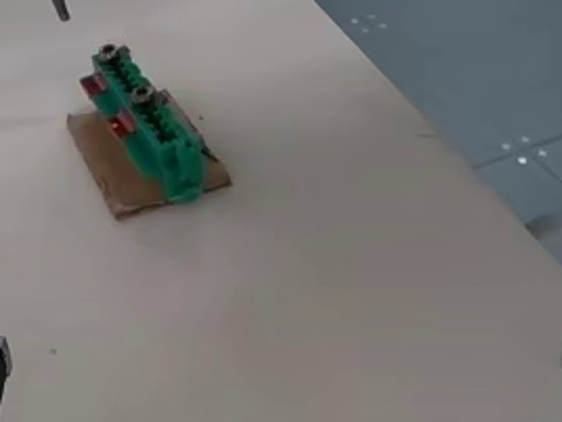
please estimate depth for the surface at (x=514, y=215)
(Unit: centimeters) ~19 cm
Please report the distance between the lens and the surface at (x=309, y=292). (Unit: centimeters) ~17 cm
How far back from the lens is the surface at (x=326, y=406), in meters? ~0.15 m
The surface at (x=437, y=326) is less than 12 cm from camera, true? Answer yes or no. no
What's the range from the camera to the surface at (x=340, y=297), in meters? ~0.17 m
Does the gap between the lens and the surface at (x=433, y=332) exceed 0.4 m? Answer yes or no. no
